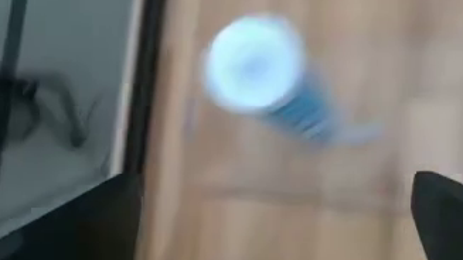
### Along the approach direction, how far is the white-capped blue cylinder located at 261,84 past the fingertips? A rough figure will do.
Approximately 12 cm

